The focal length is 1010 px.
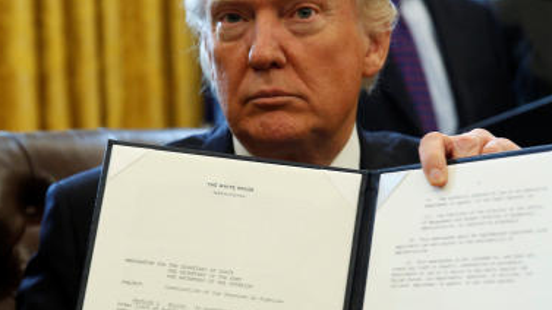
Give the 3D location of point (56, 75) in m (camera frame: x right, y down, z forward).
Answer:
(-0.64, -0.23, 2.99)

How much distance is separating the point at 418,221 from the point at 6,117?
2067 millimetres

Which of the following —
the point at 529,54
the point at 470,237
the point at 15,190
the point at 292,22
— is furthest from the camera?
the point at 529,54

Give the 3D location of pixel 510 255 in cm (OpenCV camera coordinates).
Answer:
(25, 11, 109)

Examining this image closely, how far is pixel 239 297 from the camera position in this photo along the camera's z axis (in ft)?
3.89

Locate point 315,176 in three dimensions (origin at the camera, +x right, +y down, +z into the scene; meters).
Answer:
(0.05, 0.03, 1.24)

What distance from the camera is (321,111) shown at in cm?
153

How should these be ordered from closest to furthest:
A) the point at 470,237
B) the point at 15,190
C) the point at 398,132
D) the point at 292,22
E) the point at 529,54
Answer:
1. the point at 470,237
2. the point at 292,22
3. the point at 15,190
4. the point at 398,132
5. the point at 529,54

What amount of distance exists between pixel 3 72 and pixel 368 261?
2.04m

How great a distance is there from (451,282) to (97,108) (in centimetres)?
207

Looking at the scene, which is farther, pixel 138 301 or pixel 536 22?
pixel 536 22

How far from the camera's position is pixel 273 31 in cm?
149

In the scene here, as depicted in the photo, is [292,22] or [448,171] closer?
[448,171]

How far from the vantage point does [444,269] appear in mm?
1135

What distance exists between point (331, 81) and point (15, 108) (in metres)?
1.67

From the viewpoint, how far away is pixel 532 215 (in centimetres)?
109

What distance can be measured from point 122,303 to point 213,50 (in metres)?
0.50

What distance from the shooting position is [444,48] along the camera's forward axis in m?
2.44

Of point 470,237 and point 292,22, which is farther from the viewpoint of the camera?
point 292,22

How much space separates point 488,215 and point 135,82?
211 centimetres

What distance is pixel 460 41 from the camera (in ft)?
8.11

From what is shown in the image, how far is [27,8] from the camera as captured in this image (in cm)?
295

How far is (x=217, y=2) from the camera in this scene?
1526mm
